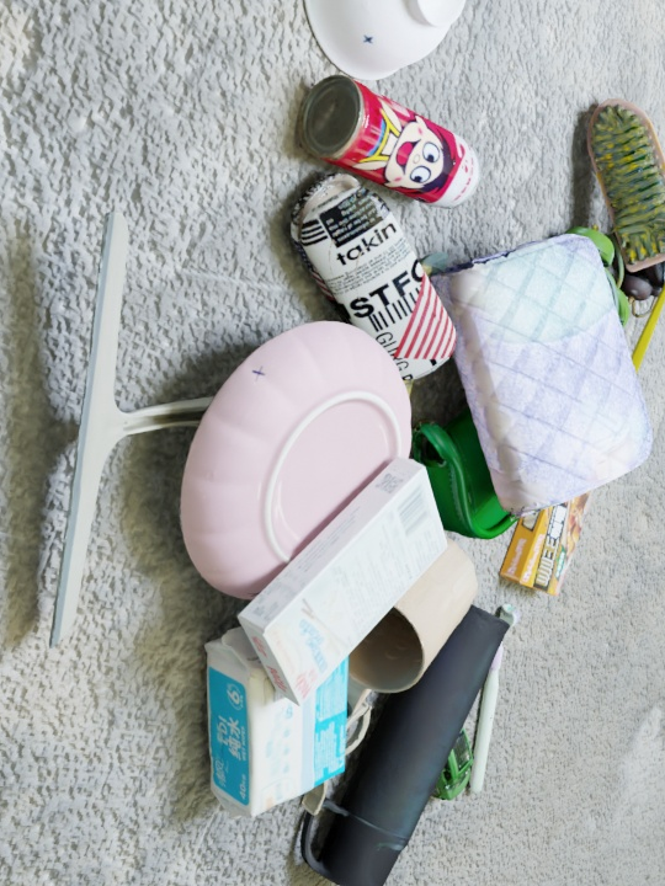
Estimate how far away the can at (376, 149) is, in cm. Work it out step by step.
Opposite edges: (302, 101), (476, 188)
True size across the view ≈ 13.0 cm
Apparent size = √((476 - 302)² + (188 - 101)²) = 195 px
Focal length ≈ 1130 px
Depth = focal length · true size / apparent size = 1130 · 13.0 / 195 = 75.3 cm
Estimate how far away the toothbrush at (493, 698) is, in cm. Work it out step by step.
Opposite edges: (508, 603), (470, 794)
True size across the view ≈ 18.3 cm
Apparent size = √((508 - 470)² + (794 - 603)²) = 195 px
Depth = focal length · true size / apparent size = 1130 · 18.3 / 195 = 106.0 cm
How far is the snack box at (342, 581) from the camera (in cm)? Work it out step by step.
Opposite edges: (263, 666), (433, 496)
True size across the view ≈ 15.8 cm
Apparent size = √((433 - 263)² + (666 - 496)²) = 240 px
Depth = focal length · true size / apparent size = 1130 · 15.8 / 240 = 74.4 cm
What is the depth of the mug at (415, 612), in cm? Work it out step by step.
Opposite edges: (471, 560), (358, 691)
True size across the view ≈ 13.1 cm
Apparent size = √((471 - 358)² + (691 - 560)²) = 173 px
Depth = focal length · true size / apparent size = 1130 · 13.1 / 173 = 85.6 cm
